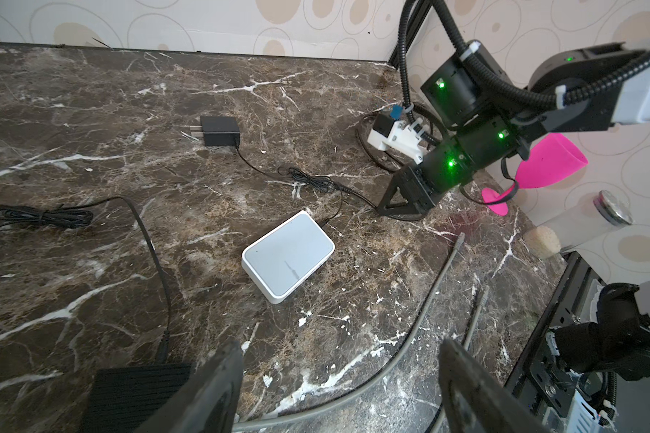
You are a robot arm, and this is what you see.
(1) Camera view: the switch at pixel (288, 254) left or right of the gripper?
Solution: Left.
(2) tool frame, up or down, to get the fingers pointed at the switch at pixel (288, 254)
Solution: Down.
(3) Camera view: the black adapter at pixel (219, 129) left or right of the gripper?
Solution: Left.
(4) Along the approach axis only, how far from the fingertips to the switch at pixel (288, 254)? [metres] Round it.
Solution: 0.19 metres.
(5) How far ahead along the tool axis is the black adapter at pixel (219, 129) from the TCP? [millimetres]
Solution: 306 millimetres.
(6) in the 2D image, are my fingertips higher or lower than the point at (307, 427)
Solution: Higher.
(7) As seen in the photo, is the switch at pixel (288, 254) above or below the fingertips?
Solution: Above.
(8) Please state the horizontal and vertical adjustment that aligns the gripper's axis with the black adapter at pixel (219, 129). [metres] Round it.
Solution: Left by 0.17 metres and up by 0.04 metres.
